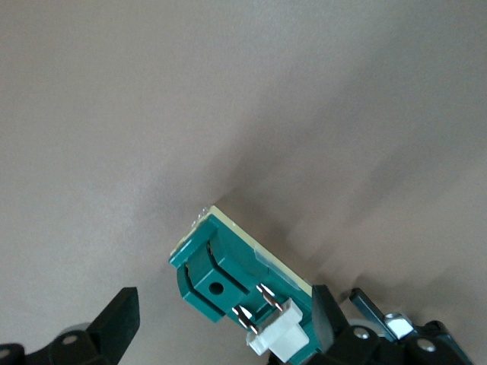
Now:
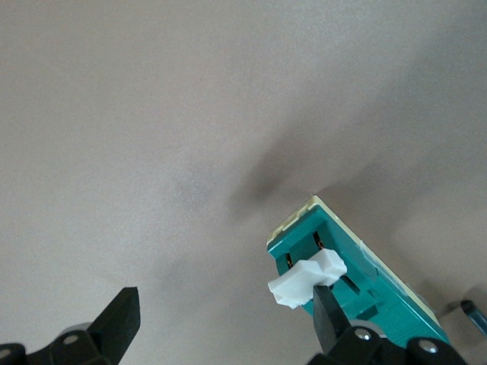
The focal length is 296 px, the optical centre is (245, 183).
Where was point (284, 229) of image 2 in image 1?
[185, 239]
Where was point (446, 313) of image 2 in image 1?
[341, 302]
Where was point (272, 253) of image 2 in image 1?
[173, 263]
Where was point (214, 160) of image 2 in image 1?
[115, 177]
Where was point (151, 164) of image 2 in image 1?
[52, 185]
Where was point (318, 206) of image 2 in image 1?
[212, 215]
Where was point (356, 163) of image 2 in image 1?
[246, 172]
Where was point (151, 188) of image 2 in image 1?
[55, 209]
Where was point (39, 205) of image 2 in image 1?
out of view
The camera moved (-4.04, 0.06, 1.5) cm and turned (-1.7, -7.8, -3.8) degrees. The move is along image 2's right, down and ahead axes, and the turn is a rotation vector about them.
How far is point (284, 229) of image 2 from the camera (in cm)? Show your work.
In image 1: (185, 239)
Lens distortion: small
Without the rotation = (185, 239) rotated by (1.7, 7.8, 3.8) degrees = (223, 226)
Shift in x = 223 - 284 = -61 px
Pixels from centre = 223 - 245 = -22 px
Depth = (focal length · move right - pixels from centre · move ahead) / shift = (296 · (-4.04) - (-22) · 1.5) / (-61) = (-1195.84 - (-33)) / (-61) = -1162.84 / (-61) = 19.1 cm
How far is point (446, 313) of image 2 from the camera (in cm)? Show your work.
In image 1: (341, 302)
Lens distortion: small
Without the rotation = (341, 302) rotated by (1.7, 7.8, 3.8) degrees = (378, 306)
Shift in x = 378 - 446 = -68 px
Pixels from centre = 378 - 245 = 133 px
Depth = (focal length · move right - pixels from centre · move ahead) / shift = (296 · (-4.04) - 133 · 1.5) / (-68) = (-1195.84 - 199.5) / (-68) = -1395.34 / (-68) = 20.5 cm
